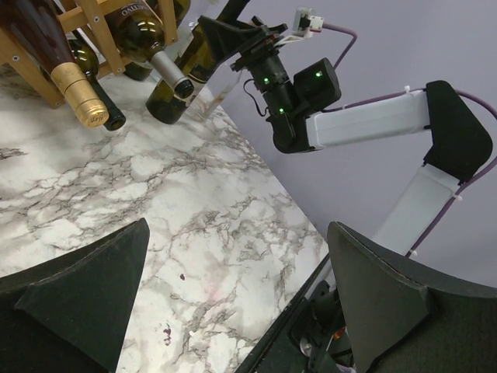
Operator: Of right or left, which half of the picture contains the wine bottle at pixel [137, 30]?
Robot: left
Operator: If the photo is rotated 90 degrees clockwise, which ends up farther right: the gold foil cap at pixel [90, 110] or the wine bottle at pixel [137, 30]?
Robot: the wine bottle
